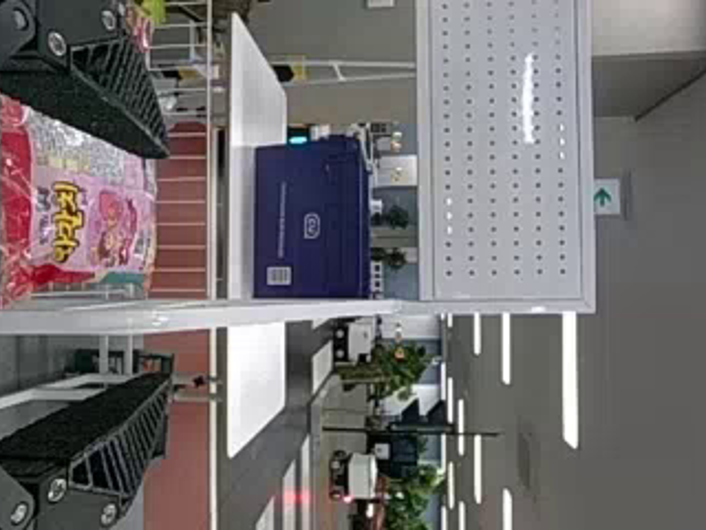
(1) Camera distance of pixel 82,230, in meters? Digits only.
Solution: 0.390
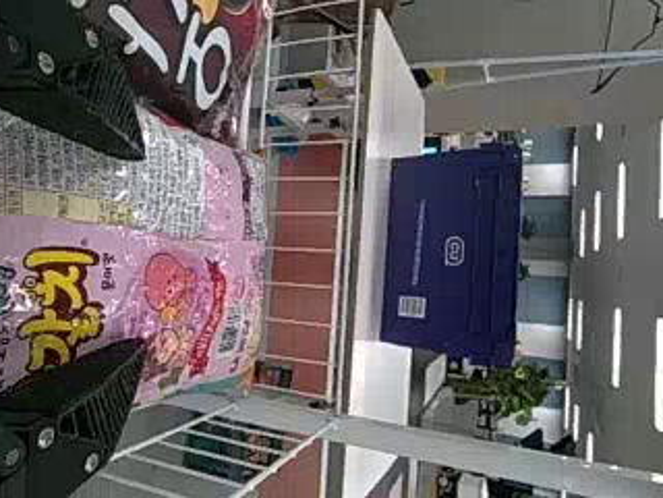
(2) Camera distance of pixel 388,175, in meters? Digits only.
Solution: 1.217
